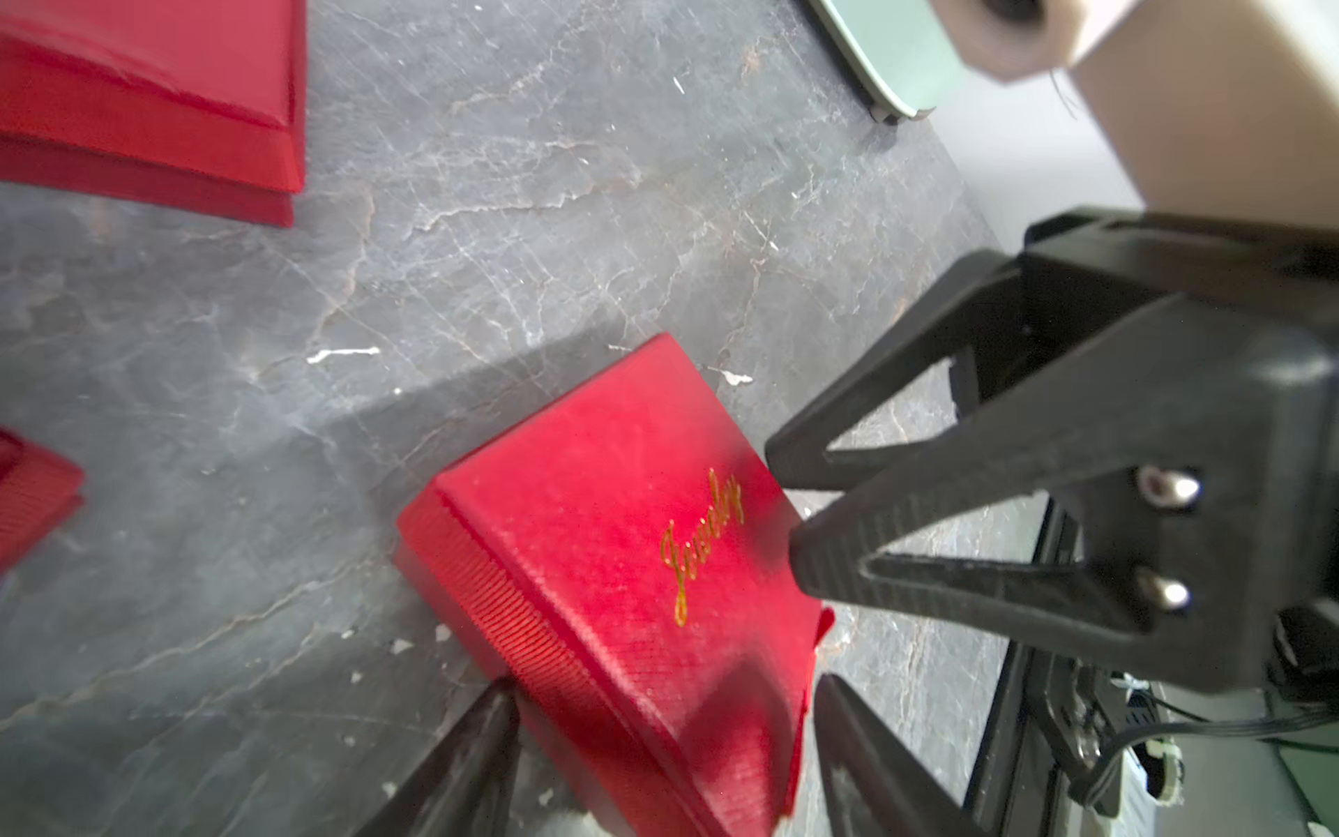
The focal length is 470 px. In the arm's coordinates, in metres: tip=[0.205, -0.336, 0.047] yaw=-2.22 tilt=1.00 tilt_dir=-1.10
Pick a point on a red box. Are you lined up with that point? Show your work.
Red box: at (593, 550)
Where the gripper would land if lowered vertically: (666, 687)
Error right in the picture: about -0.020 m
Error up in the picture: about 0.023 m
Picture right, in the arm's axes = (cos(yaw), sin(yaw)) = (cos(-2.22), sin(-2.22)) = (-0.605, -0.797)
Picture up, in the arm's axes = (-sin(yaw), cos(yaw)) = (0.797, -0.605)
Move = error right * picture right + error up * picture up = -0.020 * (-0.605, -0.797) + 0.023 * (0.797, -0.605) = (0.030, 0.002) m
New position = tip + move = (0.205, -0.336) + (0.030, 0.002) = (0.235, -0.334) m
Length of the move = sqrt(0.030^2 + 0.002^2) = 0.030 m
Lined up (within 0.02 m)? 0.030 >= 0.02, so no
